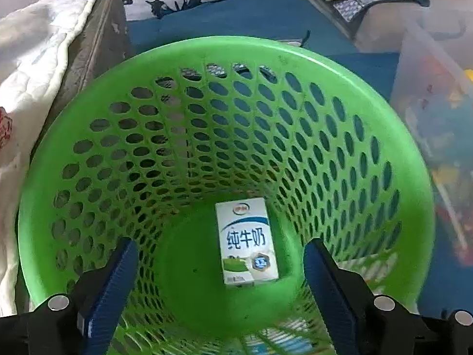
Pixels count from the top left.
In this image, is the white milk carton narrower than 4 cm? Write 1 for yes and 0 for no.
Answer:
0
How far does the green basket lie from the point of view of this shot? I need it in cm.
Answer:
30.0 cm
